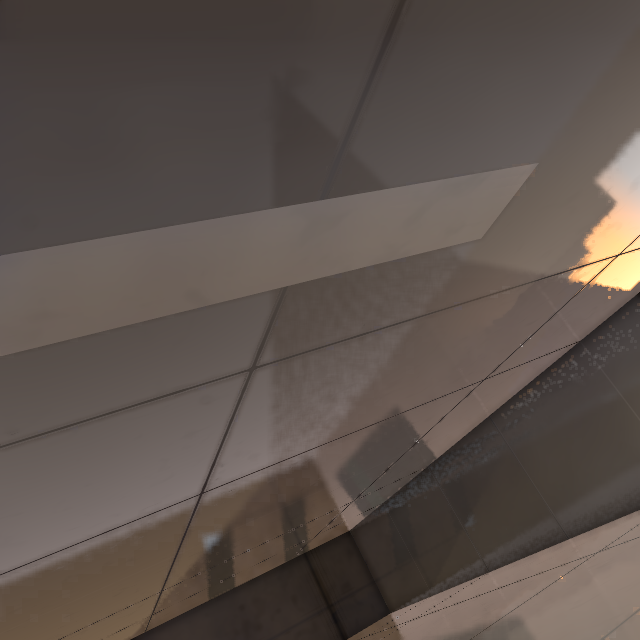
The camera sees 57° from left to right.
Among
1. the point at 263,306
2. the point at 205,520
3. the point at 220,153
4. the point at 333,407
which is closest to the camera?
the point at 220,153

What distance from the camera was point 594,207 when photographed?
1.451ft

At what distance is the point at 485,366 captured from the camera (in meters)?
0.726

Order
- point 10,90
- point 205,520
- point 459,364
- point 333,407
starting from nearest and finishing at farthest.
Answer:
point 10,90 → point 333,407 → point 459,364 → point 205,520

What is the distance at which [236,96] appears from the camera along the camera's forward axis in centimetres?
19.7

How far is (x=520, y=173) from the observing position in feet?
1.115

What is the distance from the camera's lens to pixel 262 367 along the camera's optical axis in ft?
1.316

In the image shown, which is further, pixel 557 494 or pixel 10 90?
pixel 557 494

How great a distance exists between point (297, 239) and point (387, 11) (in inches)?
4.55

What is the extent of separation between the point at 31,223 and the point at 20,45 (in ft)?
0.218

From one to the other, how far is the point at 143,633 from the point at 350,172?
1.493m

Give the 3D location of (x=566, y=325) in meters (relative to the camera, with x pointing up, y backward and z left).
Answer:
(-0.007, -0.748, -0.310)

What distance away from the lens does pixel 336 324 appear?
1.308 feet

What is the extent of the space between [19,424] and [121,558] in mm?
428

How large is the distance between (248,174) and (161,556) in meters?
0.673

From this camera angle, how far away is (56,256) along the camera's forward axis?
0.723ft

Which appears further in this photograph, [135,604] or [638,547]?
[135,604]

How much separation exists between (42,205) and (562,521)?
1.022 m

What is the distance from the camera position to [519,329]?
2.132ft

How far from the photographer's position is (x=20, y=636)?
777mm

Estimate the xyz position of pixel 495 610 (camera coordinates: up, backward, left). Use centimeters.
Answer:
(-33.8, -69.1, -20.4)

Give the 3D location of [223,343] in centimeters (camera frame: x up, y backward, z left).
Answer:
(-1.4, -34.4, 5.6)

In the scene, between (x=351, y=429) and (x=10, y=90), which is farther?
(x=351, y=429)
